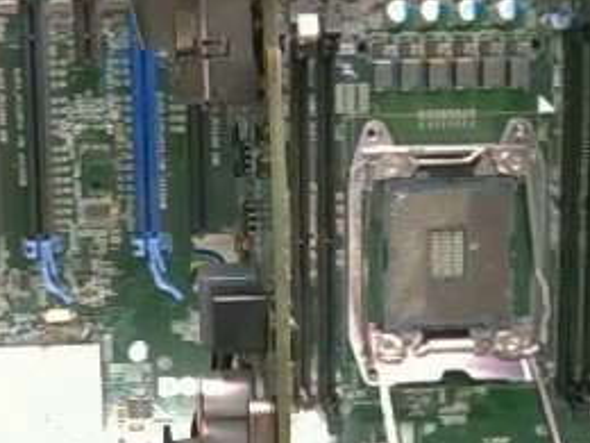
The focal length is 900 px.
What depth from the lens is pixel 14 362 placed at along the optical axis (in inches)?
13.12

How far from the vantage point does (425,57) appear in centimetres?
34.9

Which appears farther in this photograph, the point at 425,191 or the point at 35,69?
the point at 425,191

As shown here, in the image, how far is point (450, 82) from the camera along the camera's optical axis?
35.1cm

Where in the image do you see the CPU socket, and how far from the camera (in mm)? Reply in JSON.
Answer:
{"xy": [445, 244], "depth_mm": 356}

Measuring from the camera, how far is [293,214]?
0.35 metres

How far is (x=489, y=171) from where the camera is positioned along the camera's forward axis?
1.170ft

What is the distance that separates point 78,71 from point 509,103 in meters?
0.17

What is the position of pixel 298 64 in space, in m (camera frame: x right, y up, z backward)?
(0.000, 0.059, -0.340)

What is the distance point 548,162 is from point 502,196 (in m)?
0.02

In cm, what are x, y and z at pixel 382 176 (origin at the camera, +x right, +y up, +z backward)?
(3.2, 1.7, -34.7)

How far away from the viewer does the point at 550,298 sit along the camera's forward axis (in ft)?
1.19

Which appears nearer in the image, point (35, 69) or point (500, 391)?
point (35, 69)

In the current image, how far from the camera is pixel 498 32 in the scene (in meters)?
0.35

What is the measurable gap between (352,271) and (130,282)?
8.6 cm

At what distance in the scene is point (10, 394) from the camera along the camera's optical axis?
13.13 inches

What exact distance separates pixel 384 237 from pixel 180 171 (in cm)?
8.3
